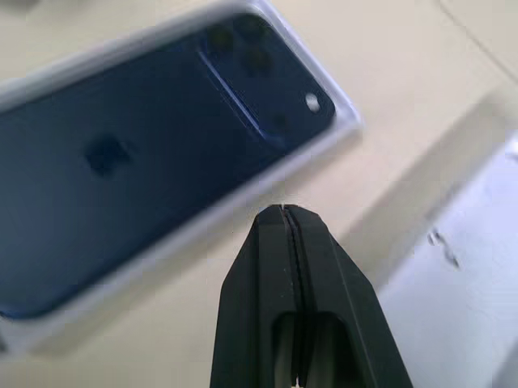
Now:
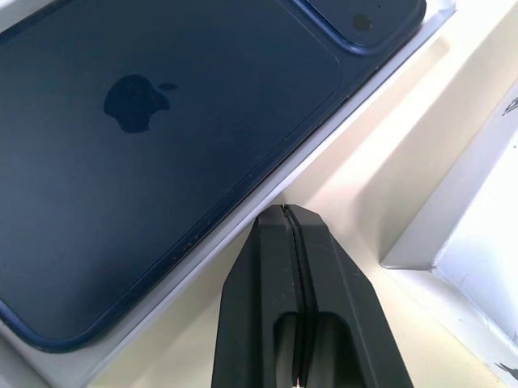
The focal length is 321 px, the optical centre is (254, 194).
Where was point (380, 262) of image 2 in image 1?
hidden
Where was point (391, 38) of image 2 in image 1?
[307, 133]
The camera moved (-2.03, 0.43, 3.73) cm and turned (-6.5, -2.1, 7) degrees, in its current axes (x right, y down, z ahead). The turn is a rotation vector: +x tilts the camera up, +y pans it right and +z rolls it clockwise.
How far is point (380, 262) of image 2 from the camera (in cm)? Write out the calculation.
Match in image 1: hidden, so can't triangulate
Depth by eye ≈ 10.8 cm
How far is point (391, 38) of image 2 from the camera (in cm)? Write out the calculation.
Match in image 1: (307, 133)
Lens distortion: small
Corrected for the turn = (307, 133) rotated by (6.5, 2.1, -7) degrees = (311, 87)
Shift in x = 311 − 391 = -80 px
Pixels from centre = 311 − 254 = 57 px
Depth = (focal length × move right − pixels from centre × move ahead) ÷ shift = (321 × (-2.03) − 57 × 3.73) ÷ (-80) = (-651.63 − 212.61) ÷ (-80) = -864.24 ÷ (-80) = 10.8 cm
